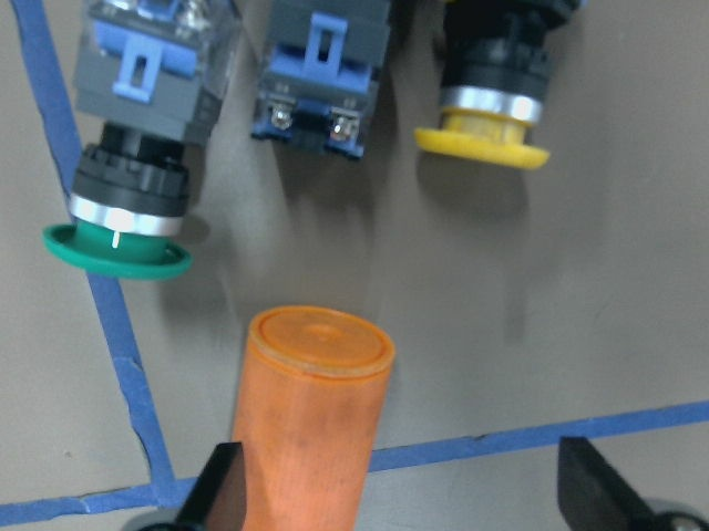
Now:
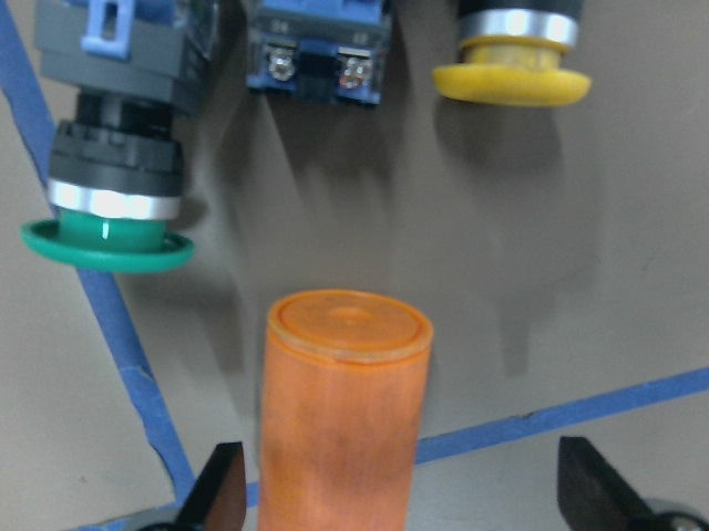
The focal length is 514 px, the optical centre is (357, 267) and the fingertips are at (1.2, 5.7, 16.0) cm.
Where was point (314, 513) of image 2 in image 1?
[271, 504]
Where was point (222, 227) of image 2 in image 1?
[218, 244]
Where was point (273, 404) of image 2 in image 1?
[245, 405]
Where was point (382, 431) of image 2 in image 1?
[339, 438]
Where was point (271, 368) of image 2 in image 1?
[247, 374]
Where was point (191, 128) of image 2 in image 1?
[199, 157]
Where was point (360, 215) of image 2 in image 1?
[343, 243]
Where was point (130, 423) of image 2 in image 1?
[117, 408]
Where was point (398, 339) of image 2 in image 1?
[362, 357]
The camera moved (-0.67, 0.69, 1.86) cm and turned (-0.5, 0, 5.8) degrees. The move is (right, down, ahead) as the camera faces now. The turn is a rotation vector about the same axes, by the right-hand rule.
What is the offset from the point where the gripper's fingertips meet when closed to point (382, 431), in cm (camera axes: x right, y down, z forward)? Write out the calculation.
Match in image 1: (339, 438)
Lens distortion: small
Corrected for the turn = (339, 438) rotated by (0.5, 0, -5.8) degrees = (356, 434)
Shift in x = 356 - 382 = -26 px
Pixels from centre = 356 - 357 = -1 px
Depth = (focal length × move right - pixels from centre × move ahead) / shift = (514 × (-0.67) - (-1) × 1.86) / (-26) = (-344.38 - (-1.86)) / (-26) = -342.52 / (-26) = 13.2 cm
Right of the camera = (x - centre x) × depth / focal length = (382 - 357) × 13.2 / 514 = 0.6 cm
Down from the camera = (y - centre y) × depth / focal length = (431 - 267) × 13.2 / 514 = 4.2 cm
From the fingertips = (right, down, depth) - fingertips = (0.6, 4.2, 13.2) - (1.2, 5.7, 16.0) = (-0.6, -1.5, -2.8) cm
Would closing now pinch that exact spot? no
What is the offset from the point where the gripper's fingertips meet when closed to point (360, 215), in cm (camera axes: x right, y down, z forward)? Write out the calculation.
Match in image 1: (343, 243)
Lens distortion: small
Corrected for the turn = (343, 243) rotated by (0.5, 0, -5.8) degrees = (340, 240)
Shift in y = 240 - 215 = 25 px
Pixels from centre = 240 - 267 = -27 px
Depth = (focal length × move down - pixels from centre × move ahead) / shift = (514 × 0.69 - (-27) × 1.86) / 25 = (354.66 - (-50.22)) / 25 = 404.88 / 25 = 16.2 cm
Right of the camera = (x - centre x) × depth / focal length = (360 - 357) × 16.2 / 514 = 0.1 cm
Down from the camera = (y - centre y) × depth / focal length = (215 - 267) × 16.2 / 514 = -1.6 cm
From the fingertips = (right, down, depth) - fingertips = (0.1, -1.6, 16.2) - (1.2, 5.7, 16.0) = (-1.1, -7.3, 0.2) cm
Would closing now pinch that exact spot? no
